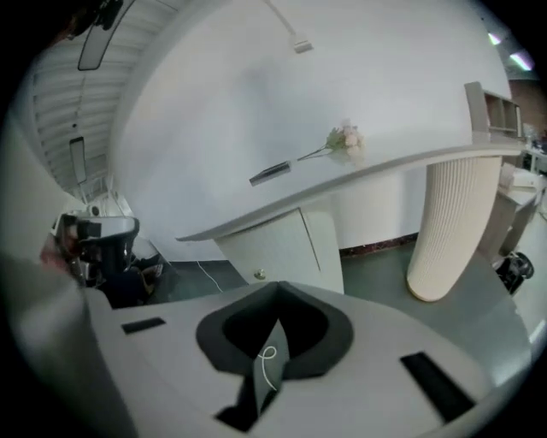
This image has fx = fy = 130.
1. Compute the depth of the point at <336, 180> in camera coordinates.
Approx. 0.151 m
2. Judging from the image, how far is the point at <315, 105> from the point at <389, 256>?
Approx. 1.062 m
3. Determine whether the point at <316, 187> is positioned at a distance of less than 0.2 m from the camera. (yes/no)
Yes
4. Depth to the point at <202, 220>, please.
Approx. 1.092 m
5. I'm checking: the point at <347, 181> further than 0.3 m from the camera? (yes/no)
No
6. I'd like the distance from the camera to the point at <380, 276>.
Approx. 0.688 m
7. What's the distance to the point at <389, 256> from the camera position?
Approx. 0.735 m
